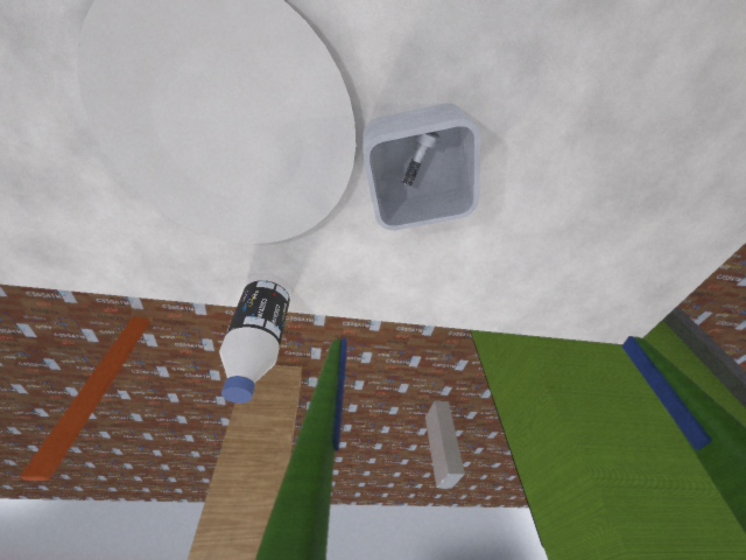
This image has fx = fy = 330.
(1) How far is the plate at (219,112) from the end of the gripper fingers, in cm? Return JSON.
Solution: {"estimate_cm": 32.0}
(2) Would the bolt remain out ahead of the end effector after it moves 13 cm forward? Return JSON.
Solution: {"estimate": true}
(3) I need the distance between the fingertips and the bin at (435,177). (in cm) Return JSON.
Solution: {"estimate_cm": 28.1}
